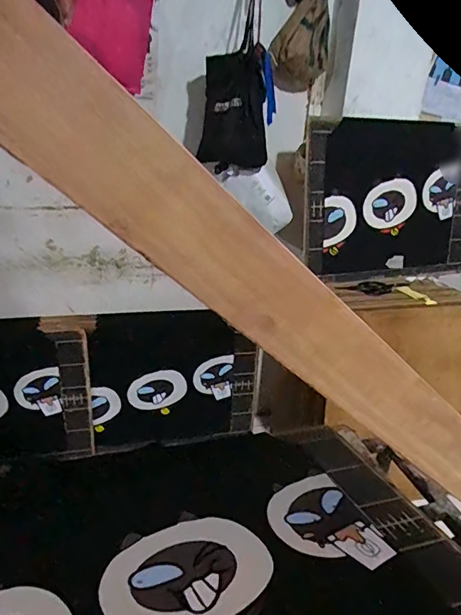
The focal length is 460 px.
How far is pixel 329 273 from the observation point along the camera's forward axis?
173.9 centimetres

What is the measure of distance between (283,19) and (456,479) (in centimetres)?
167.5

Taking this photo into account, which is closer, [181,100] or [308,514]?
[308,514]

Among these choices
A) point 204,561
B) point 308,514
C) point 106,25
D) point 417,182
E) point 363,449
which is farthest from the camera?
point 417,182

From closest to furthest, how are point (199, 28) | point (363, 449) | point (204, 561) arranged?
point (204, 561) < point (363, 449) < point (199, 28)

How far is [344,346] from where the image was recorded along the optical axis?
8.43 inches

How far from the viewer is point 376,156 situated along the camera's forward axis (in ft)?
5.502

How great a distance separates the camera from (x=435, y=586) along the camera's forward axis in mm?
644

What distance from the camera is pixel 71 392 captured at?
187.3cm

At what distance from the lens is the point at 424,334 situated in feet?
5.479

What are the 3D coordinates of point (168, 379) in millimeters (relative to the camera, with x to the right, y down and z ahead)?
(-268, 311, 1973)

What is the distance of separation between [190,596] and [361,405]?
495 millimetres

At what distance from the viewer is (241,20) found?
5.185 ft

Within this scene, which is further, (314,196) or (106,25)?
(314,196)

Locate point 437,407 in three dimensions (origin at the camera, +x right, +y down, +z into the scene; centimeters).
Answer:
(11.3, 5.5, 25.0)

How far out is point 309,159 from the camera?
1.635 metres

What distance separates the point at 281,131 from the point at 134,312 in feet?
3.019

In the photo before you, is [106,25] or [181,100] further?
[181,100]

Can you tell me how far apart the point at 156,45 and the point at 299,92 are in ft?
1.691

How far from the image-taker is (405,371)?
23.3 centimetres

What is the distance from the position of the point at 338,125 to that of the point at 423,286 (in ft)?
2.415

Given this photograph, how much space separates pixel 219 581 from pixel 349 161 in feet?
4.631

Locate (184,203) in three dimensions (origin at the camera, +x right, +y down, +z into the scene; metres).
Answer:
(-0.017, -0.038, 0.168)
